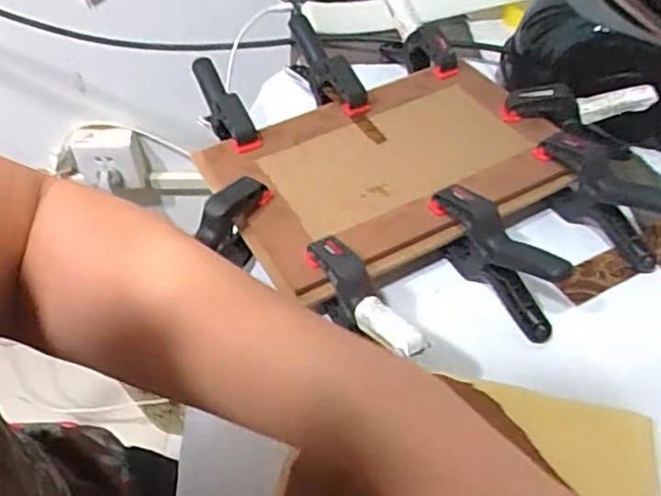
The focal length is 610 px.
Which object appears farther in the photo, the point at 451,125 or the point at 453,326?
the point at 451,125

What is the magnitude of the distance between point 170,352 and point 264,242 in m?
0.15

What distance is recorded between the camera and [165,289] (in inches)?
10.00

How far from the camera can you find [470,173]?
1.440 feet

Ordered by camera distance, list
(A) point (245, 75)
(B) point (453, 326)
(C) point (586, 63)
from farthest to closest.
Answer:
(A) point (245, 75), (C) point (586, 63), (B) point (453, 326)

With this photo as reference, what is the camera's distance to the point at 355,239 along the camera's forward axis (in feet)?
1.30

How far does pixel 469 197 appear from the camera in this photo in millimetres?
388

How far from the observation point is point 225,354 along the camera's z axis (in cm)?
24.7

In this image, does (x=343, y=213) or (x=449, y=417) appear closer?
(x=449, y=417)

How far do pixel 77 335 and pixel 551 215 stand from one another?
33.9cm

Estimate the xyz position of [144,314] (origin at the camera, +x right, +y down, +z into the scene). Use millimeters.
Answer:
(-79, 28, 259)

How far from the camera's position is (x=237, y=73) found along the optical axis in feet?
2.21

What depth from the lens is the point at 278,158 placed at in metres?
0.46

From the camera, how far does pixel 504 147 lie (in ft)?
1.51

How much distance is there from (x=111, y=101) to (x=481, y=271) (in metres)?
0.66

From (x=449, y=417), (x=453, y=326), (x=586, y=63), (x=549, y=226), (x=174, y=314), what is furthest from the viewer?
(x=586, y=63)

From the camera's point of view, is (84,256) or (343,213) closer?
(84,256)

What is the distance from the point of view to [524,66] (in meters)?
0.54

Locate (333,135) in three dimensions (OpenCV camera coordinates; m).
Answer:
(0.003, -0.088, 0.475)

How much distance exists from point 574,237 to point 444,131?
0.13m

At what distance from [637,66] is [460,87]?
13.6 cm

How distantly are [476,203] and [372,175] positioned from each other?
88mm

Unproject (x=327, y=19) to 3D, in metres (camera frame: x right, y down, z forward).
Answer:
(-0.003, -0.237, 0.633)
